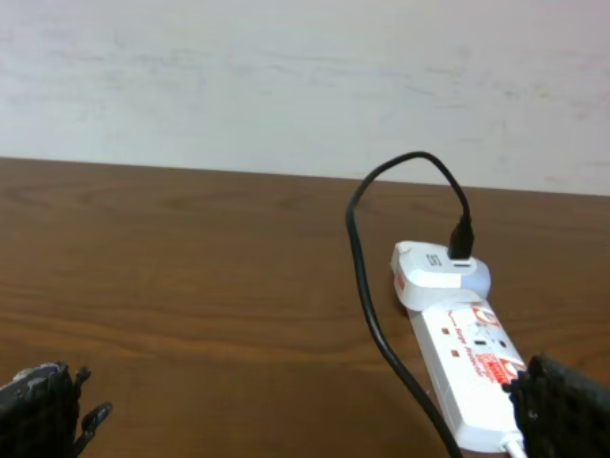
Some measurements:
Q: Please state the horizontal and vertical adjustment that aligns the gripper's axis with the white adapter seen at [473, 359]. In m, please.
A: 0.128 m to the right and 0.132 m down
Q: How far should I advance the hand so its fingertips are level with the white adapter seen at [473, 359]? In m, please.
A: 0.176 m
